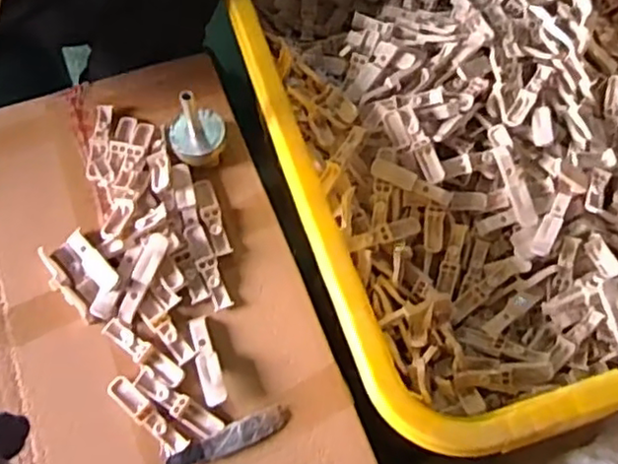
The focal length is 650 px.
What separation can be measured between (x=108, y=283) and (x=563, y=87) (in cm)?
63.6

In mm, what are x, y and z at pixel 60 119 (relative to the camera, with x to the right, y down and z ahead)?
(-321, -145, 843)

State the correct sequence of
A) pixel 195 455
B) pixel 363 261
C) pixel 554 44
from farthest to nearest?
1. pixel 554 44
2. pixel 363 261
3. pixel 195 455

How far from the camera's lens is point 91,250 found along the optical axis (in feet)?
2.404

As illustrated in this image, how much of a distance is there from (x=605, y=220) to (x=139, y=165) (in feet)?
1.953

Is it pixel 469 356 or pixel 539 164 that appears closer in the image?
pixel 469 356

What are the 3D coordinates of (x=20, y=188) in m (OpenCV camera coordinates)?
(-0.354, -0.053, 0.796)

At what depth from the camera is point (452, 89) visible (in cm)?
85.5

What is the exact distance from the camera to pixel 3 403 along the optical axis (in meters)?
0.667

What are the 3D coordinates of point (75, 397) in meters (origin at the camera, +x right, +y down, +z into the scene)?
(-0.244, 0.173, 0.671)

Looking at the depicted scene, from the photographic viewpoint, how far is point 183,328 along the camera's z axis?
27.35 inches

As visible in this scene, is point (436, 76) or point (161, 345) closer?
point (161, 345)

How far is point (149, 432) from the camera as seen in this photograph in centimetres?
65.3

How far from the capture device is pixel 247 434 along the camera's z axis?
64.0 centimetres

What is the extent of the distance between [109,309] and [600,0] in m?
0.828

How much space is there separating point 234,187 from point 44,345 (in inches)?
10.95

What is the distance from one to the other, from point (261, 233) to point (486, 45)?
0.407m

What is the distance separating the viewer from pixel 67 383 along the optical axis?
2.228ft

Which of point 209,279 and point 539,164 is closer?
point 209,279

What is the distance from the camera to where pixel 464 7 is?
0.936 meters

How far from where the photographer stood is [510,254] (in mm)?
823

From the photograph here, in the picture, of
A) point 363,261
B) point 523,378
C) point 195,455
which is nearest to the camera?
point 195,455

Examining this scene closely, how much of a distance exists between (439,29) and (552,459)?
589 millimetres
